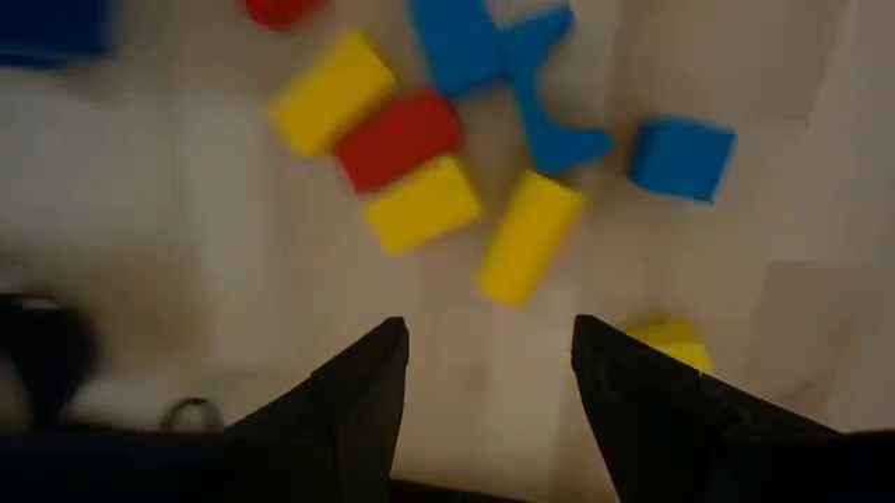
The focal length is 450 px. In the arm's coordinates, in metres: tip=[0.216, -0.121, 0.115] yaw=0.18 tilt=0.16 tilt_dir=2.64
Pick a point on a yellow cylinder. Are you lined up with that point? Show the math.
Yellow cylinder: at (529, 239)
Spot straight below the gripper: (501, 243)
Gap right in the picture: about 0.012 m
Gap up in the picture: about 0.003 m
Picture right, in the arm's axes = (cos(yaw), sin(yaw)) = (cos(0.18), sin(0.18)) = (0.984, 0.179)
Picture up, in the arm's axes = (-sin(yaw), cos(yaw)) = (-0.179, 0.984)
Move = gap right * picture right + gap up * picture up = 0.012 * (0.984, 0.179) + 0.003 * (-0.179, 0.984) = (0.011, 0.005) m
Target = tip + move = (0.216, -0.121) + (0.011, 0.005) = (0.227, -0.116) m
Length of the move = sqrt(0.011^2 + 0.005^2) = 0.012 m
Lined up (within 0.02 m)? 0.012 < 0.02, so yes
